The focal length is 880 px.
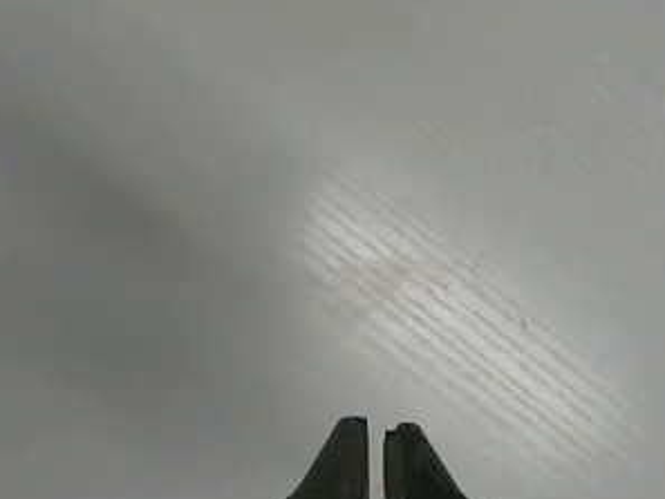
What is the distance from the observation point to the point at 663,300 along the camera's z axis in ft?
1.014

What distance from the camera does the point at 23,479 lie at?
0.963 ft

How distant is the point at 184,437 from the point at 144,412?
0.016 meters

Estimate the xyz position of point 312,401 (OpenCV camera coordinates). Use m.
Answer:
(-0.007, 0.052, 0.300)

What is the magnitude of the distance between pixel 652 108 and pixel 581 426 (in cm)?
11.6

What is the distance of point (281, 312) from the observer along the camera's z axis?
29.9 cm

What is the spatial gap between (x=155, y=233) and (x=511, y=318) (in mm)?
124

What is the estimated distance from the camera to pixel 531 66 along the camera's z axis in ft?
0.994

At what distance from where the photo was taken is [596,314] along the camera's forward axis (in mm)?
307

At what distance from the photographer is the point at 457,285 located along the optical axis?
0.303 m

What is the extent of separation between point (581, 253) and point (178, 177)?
0.140 metres

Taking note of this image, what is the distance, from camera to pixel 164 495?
29.7 cm

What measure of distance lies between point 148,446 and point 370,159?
0.399ft

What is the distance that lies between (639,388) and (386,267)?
0.103 meters

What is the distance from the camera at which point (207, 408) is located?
29.7 cm

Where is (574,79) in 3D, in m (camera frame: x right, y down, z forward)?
(0.084, -0.059, 0.304)

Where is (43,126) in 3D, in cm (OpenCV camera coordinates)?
(-9.2, -3.9, 29.1)

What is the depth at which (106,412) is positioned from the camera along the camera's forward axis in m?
0.295
